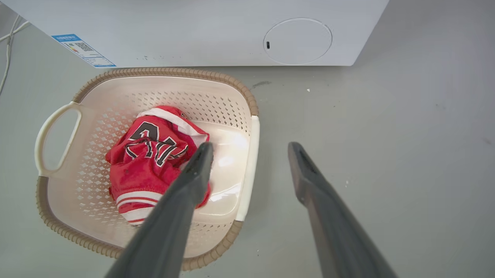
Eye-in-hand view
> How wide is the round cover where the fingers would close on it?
approximately 4.6 in
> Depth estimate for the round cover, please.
approximately 13.2 in
